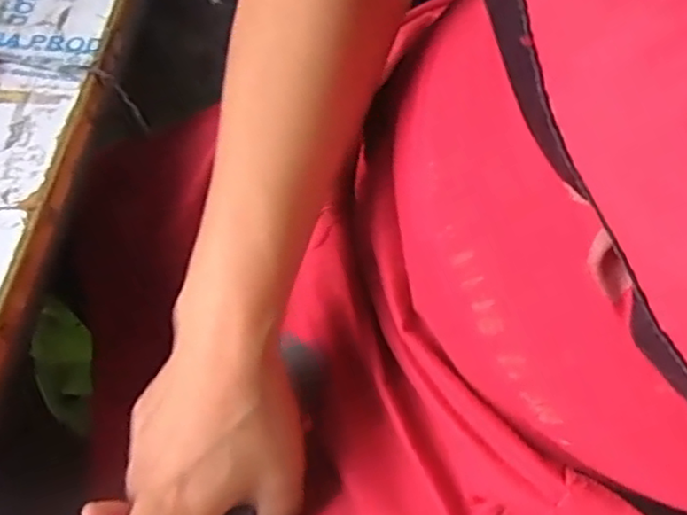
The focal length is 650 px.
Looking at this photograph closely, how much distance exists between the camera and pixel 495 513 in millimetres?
301

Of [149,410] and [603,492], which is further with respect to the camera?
[149,410]

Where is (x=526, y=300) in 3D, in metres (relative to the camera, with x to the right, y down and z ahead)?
(0.072, 0.017, 0.255)

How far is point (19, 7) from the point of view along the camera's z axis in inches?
18.58

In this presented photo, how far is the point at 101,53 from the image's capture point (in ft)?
1.487

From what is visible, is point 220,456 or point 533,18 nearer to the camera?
point 533,18

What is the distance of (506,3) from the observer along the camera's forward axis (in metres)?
0.197

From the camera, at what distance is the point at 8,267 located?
367mm

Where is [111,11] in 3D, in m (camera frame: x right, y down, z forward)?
(-0.162, -0.172, 0.465)

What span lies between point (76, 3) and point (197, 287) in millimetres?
287

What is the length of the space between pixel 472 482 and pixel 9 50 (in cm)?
40.4

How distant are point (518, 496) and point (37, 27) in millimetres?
431

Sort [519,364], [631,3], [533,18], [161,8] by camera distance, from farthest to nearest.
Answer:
[161,8] > [519,364] > [533,18] > [631,3]

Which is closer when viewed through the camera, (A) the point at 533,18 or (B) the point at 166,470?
(A) the point at 533,18

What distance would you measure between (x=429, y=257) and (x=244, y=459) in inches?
4.88

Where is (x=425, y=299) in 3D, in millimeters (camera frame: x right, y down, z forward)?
(39, 20, 305)

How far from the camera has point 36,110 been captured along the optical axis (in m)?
0.425

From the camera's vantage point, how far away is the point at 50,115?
1.389 ft

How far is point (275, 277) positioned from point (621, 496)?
0.577 ft

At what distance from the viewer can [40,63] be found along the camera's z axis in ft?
1.457

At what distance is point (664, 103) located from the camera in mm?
152

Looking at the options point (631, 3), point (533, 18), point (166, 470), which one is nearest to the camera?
point (631, 3)
